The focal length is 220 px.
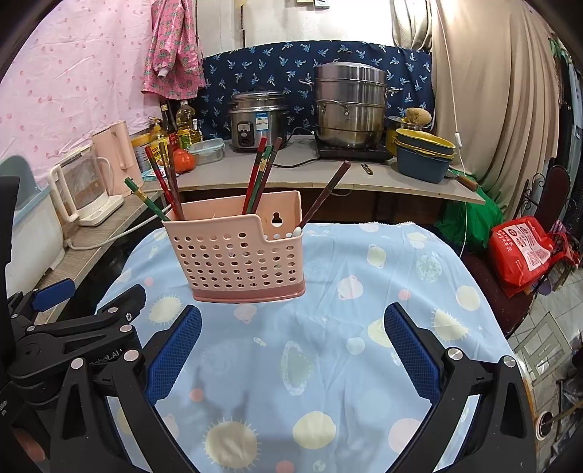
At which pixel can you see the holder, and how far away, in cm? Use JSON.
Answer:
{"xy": [237, 251], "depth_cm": 28.4}

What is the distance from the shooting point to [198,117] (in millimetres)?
1055

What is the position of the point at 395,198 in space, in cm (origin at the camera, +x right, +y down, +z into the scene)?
(36.0, -16.5, 72.7)

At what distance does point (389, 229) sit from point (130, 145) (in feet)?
2.520

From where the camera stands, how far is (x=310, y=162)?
749 mm

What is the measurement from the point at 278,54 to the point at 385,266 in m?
1.067

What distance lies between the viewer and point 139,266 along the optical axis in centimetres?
38.3

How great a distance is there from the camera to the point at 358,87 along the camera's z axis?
592mm

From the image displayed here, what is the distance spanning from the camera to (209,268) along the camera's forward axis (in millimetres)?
300

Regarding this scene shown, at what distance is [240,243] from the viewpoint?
277 millimetres

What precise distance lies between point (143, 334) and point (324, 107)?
2.683ft

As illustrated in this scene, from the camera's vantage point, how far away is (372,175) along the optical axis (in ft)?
2.163

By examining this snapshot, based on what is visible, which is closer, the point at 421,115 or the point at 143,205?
the point at 143,205

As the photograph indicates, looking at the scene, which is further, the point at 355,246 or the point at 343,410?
the point at 355,246

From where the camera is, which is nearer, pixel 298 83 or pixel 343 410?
pixel 343 410

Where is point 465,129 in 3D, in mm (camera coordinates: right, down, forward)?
(816, -549, 733)

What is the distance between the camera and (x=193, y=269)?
12.00 inches

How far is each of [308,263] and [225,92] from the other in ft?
3.494
